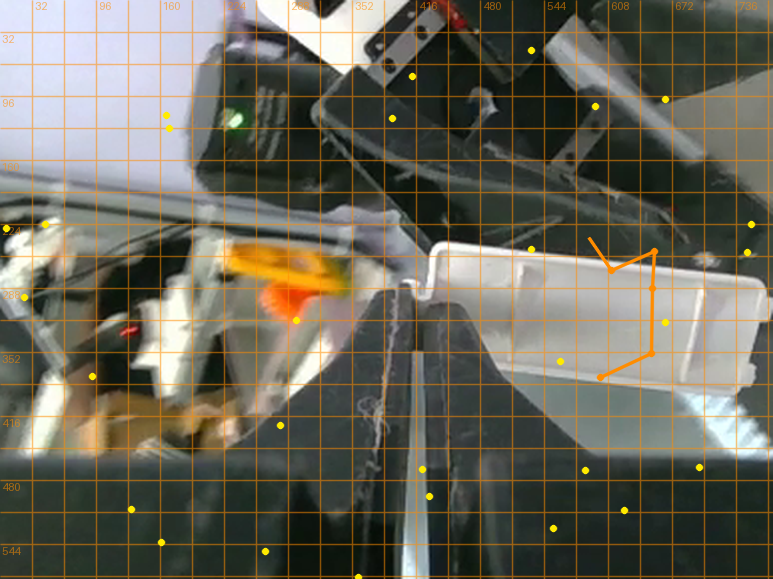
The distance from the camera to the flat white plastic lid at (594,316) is 144 millimeters.
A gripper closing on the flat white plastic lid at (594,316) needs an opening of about 21 millimeters.
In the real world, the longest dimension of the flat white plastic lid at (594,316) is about 53 millimeters.
